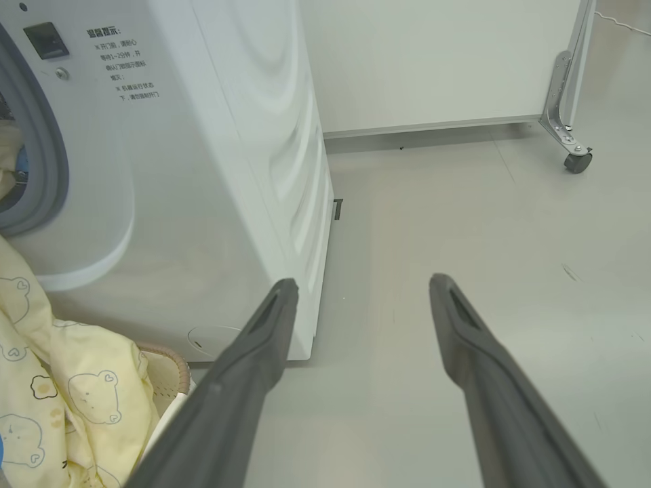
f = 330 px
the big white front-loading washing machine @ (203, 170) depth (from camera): 11.4 in.
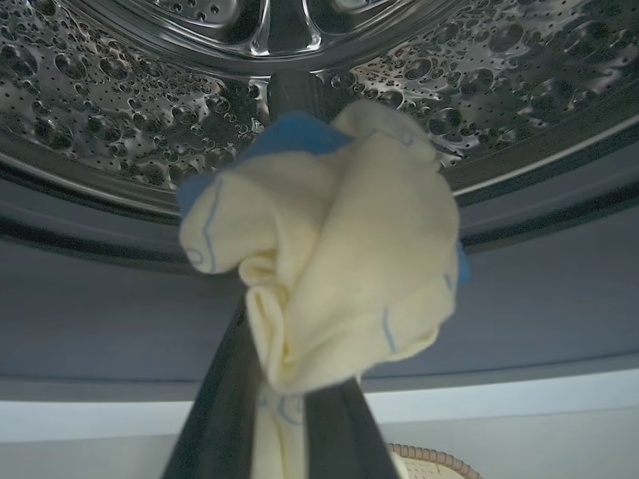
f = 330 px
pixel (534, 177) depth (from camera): 5.9 in.
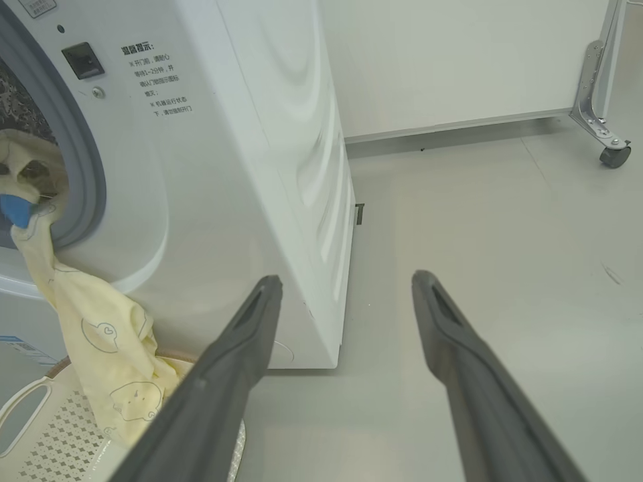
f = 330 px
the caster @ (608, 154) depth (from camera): 28.2 in.
